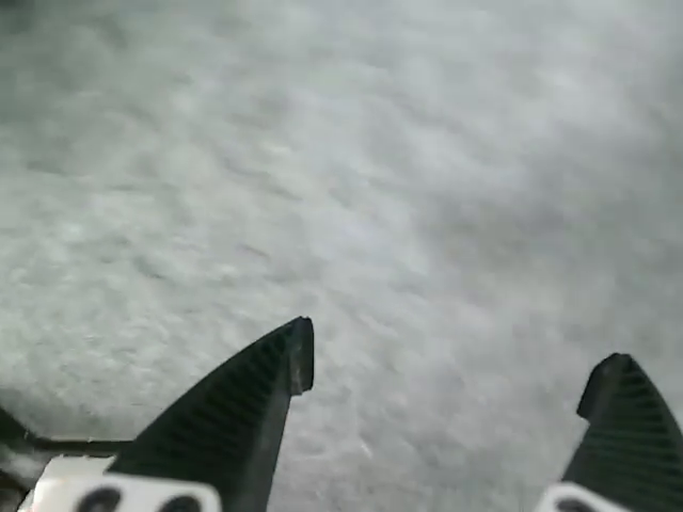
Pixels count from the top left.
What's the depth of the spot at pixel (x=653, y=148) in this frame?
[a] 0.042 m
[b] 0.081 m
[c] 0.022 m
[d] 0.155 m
[d] 0.155 m
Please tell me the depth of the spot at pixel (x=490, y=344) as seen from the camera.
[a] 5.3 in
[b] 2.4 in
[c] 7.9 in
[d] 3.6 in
[c] 7.9 in
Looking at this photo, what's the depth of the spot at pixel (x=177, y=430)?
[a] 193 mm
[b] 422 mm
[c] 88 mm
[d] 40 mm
[c] 88 mm
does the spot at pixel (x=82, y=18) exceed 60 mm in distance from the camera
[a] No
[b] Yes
[b] Yes
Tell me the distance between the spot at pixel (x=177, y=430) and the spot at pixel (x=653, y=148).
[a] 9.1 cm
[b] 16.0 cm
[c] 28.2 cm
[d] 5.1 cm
[b] 16.0 cm
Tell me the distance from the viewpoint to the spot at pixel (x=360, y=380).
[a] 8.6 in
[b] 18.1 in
[a] 8.6 in
